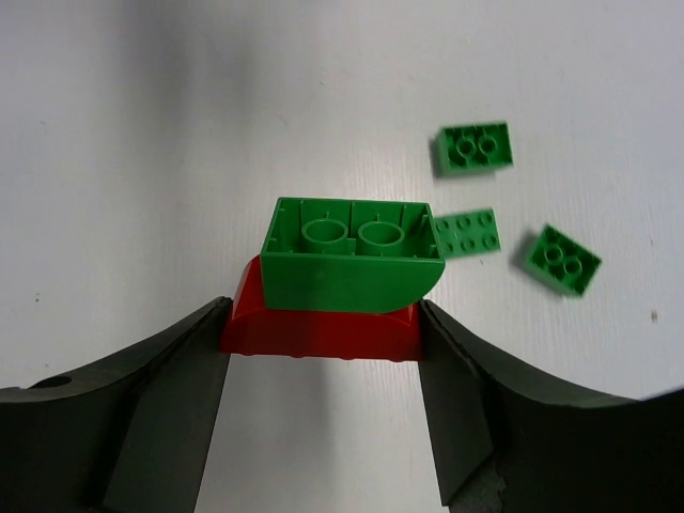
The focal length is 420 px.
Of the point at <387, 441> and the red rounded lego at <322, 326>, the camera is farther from the point at <387, 441>.
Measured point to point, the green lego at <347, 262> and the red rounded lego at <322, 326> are 2.5cm apart.
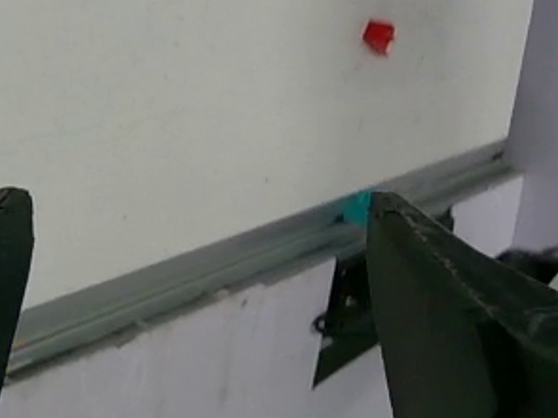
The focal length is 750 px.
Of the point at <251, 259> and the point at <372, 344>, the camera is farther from the point at <372, 344>.
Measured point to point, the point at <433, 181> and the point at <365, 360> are 18.4cm apart.
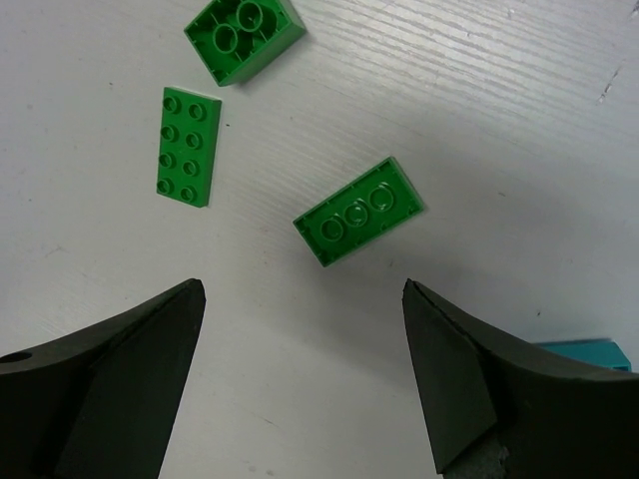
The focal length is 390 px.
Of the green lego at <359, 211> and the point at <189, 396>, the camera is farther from the point at <189, 396>.
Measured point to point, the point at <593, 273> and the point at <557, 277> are 1.6cm apart.
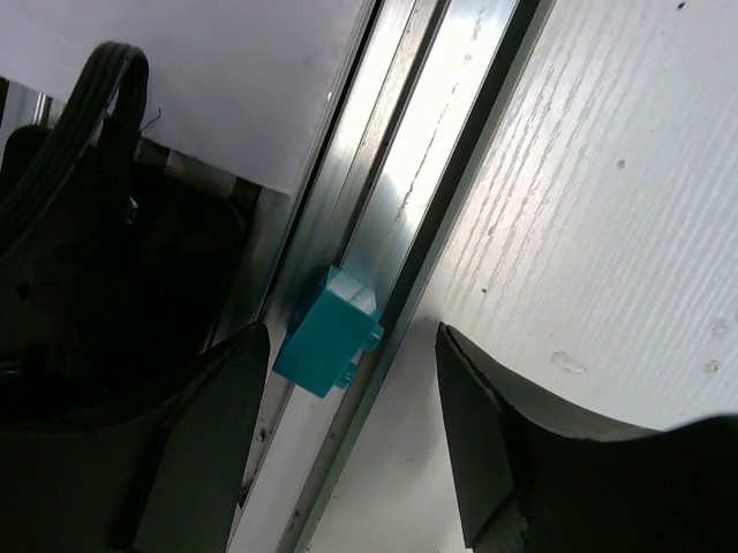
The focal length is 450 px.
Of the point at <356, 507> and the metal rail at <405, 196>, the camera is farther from the point at <356, 507>.
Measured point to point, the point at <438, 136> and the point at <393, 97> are 1.8cm apart.
